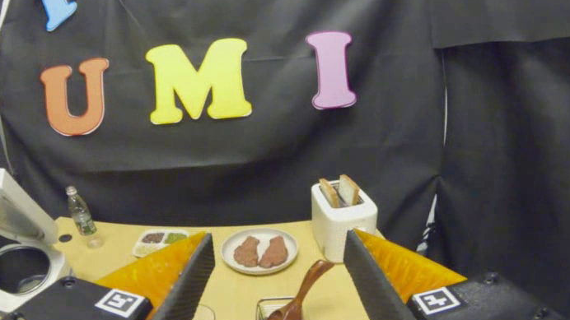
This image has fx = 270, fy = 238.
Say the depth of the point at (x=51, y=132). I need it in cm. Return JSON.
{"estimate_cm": 71.3}
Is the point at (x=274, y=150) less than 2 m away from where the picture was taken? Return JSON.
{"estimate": true}
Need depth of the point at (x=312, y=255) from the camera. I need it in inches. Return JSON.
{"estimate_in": 25.3}
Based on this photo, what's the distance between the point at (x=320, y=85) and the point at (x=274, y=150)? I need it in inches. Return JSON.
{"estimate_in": 11.9}
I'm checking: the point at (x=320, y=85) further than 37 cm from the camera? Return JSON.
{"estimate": true}
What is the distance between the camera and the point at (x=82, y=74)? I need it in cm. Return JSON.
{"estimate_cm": 70.6}
